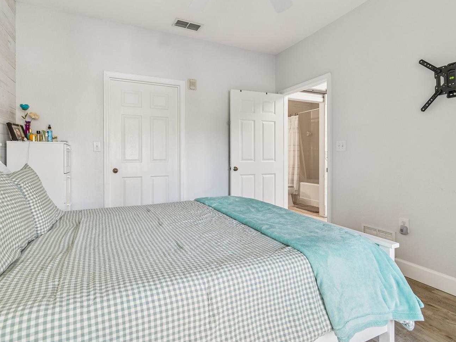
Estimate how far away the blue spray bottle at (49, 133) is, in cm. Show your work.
Opposite edges: (48, 124), (50, 141)
True size ≈ 18.2 cm
Apparent size = sqrt((50 - 48)^2 + (141 - 124)^2) = 17 px
Focal length ≈ 230 px
Distance from the camera = focal length * true size / apparent size = 230 * 18.2 / 17 = 246.2 cm
